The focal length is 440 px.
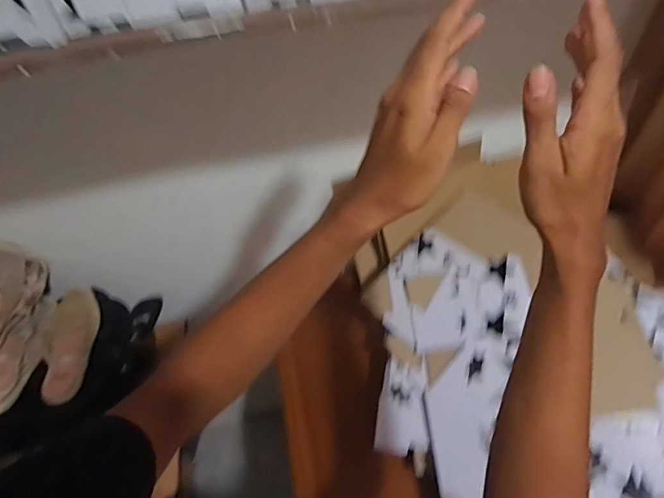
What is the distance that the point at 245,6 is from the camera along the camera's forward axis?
0.37m

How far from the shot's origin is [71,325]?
32.55 inches

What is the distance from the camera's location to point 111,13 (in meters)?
0.36

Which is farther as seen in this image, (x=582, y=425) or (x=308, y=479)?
(x=308, y=479)

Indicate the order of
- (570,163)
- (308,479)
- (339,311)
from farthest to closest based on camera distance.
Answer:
(339,311) → (308,479) → (570,163)

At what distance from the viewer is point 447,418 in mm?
721

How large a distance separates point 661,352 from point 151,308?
1012 mm

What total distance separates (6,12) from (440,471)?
0.76 meters

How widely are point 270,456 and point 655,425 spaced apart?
1.19 m

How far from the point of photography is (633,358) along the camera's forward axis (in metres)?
0.68

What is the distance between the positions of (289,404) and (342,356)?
0.15m

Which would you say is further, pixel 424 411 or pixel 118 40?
pixel 424 411

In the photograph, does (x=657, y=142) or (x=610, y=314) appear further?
(x=657, y=142)

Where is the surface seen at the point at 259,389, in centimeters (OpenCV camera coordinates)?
(-25.9, 50.0, 157.6)

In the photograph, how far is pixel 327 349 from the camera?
3.162ft

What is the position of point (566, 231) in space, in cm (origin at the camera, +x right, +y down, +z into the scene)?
(16.0, -1.2, 30.2)

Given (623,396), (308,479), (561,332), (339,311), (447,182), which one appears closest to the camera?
(561,332)

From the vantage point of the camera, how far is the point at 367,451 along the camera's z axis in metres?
0.79

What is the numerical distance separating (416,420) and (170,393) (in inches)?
20.06

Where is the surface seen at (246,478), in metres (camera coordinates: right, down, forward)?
(-0.289, 0.774, 1.492)

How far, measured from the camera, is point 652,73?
2.518 ft

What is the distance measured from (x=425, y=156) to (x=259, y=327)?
0.623ft

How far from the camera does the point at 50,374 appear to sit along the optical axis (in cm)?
76.0
